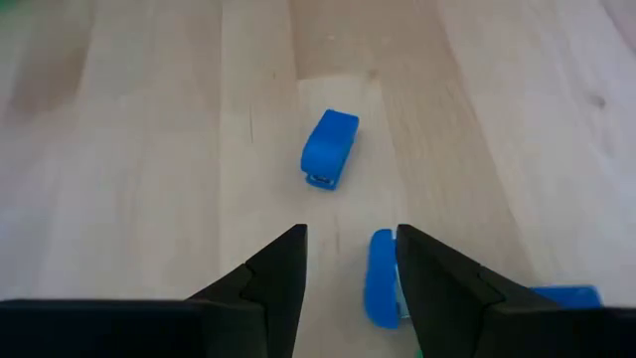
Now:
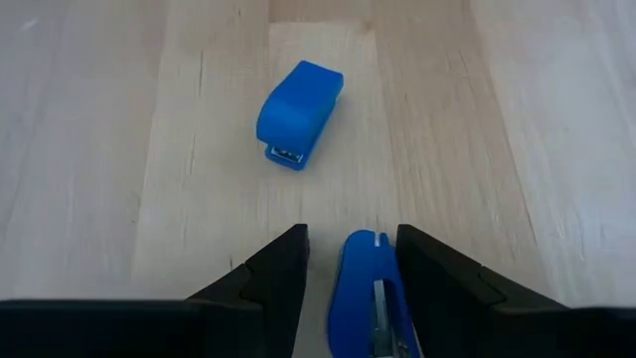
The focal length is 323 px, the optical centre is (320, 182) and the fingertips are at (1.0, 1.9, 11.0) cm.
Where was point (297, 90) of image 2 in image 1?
[326, 133]
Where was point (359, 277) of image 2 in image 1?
[382, 262]
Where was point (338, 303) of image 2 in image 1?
[369, 281]
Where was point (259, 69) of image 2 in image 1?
[295, 117]
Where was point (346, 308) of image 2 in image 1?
[375, 284]
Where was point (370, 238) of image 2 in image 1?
[388, 234]
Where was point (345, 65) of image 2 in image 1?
[359, 106]
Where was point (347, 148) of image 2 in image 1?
[366, 171]
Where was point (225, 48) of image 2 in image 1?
[266, 103]
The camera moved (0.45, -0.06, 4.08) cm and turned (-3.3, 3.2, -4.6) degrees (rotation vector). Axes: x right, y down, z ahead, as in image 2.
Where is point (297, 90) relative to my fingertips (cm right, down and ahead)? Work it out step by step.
Match in image 1: (326, 133)
Lens distortion: small
Without the rotation = (326, 133) rotated by (3.3, -3.2, 4.6) degrees = (313, 114)
Shift in y = 114 − 90 = 24 px
Pixels from centre = 114 − 182 = -68 px
Depth = (focal length × move down − pixels from centre × move ahead) / shift = (323 × (-0.06) − (-68) × 4.08) / 24 = (-19.38 − (-277.44)) / 24 = 258.06 / 24 = 10.8 cm
Right of the camera = (x − centre x) × depth / focal length = (297 − 320) × 10.8 / 323 = -0.8 cm
Down from the camera = (y − centre y) × depth / focal length = (90 − 182) × 10.8 / 323 = -3.1 cm
Offset = (right, down, depth) − fingertips = (-0.8, -3.1, 10.8) − (1.0, 1.9, 11.0) = (-1.8, -5.0, -0.2) cm
Between the fingers? no
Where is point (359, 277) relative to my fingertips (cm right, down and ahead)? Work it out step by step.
Match in image 1: (382, 262)
Lens distortion: small
Without the rotation = (382, 262) rotated by (3.3, -3.2, 4.6) degrees = (357, 246)
Shift in y = 246 − 277 = -31 px
Pixels from centre = 246 − 182 = 64 px
Depth = (focal length × move down − pixels from centre × move ahead) / shift = (323 × (-0.06) − 64 × 4.08) / (-31) = (-19.38 − 261.12) / (-31) = -280.5 / (-31) = 9.0 cm
Right of the camera = (x − centre x) × depth / focal length = (359 − 320) × 9.0 / 323 = 1.1 cm
Down from the camera = (y − centre y) × depth / focal length = (277 − 182) × 9.0 / 323 = 2.6 cm
Offset = (right, down, depth) − fingertips = (1.1, 2.6, 9.0) − (1.0, 1.9, 11.0) = (0.1, 0.7, -2.0) cm
Between the fingers? yes
